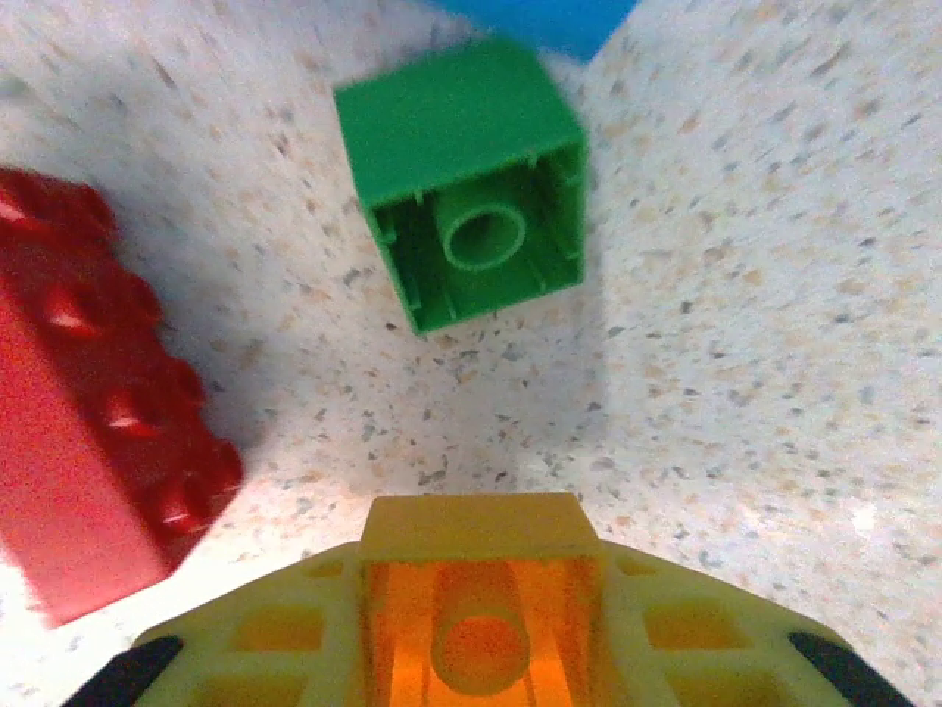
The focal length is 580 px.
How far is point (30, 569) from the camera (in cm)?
7.9
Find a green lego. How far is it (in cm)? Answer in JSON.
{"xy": [465, 143], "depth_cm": 7.7}
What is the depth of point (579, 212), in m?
0.086
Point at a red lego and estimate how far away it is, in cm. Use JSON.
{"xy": [115, 477], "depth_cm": 7.9}
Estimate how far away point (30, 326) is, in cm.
7.5
